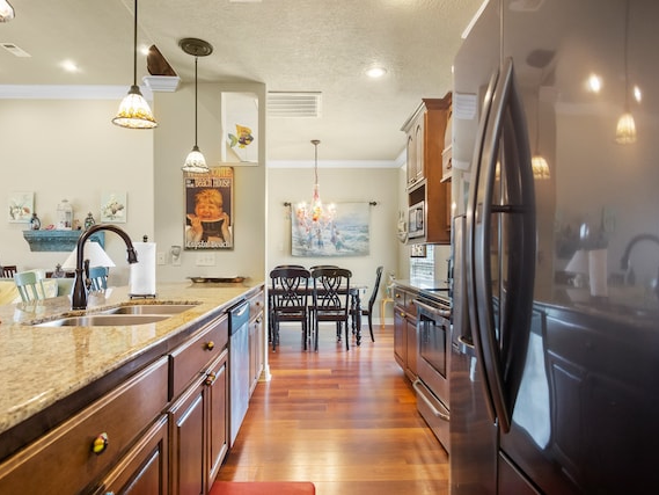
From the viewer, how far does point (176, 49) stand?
2677 millimetres

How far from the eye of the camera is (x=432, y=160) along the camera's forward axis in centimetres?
311

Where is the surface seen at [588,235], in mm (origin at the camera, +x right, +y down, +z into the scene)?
(478, -21, 652)

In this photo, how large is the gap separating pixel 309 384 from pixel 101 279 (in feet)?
7.77

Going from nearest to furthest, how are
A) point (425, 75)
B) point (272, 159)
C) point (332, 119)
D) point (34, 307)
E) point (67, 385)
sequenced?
point (67, 385)
point (34, 307)
point (425, 75)
point (332, 119)
point (272, 159)

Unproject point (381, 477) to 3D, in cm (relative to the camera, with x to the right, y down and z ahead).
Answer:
(28, 122, 188)

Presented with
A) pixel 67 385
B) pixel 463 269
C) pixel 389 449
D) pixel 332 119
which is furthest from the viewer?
pixel 332 119

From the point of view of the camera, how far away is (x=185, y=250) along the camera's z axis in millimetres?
3232

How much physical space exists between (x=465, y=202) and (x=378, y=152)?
4741 mm

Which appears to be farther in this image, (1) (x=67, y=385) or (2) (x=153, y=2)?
(2) (x=153, y=2)

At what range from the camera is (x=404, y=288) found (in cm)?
313

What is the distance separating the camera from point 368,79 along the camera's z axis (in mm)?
3174

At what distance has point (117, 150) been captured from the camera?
13.8 ft

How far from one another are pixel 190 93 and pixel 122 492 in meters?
3.20

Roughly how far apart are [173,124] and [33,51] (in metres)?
1.34

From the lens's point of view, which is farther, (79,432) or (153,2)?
(153,2)

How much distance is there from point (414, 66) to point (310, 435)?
9.55ft

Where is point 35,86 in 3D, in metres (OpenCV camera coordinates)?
(-3.22, -1.76, 3.86)

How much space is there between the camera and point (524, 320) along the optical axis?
81 centimetres

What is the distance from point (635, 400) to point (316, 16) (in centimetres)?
253

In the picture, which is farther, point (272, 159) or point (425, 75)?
point (272, 159)

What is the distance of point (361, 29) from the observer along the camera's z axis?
2.44 m

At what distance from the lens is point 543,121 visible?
2.49ft
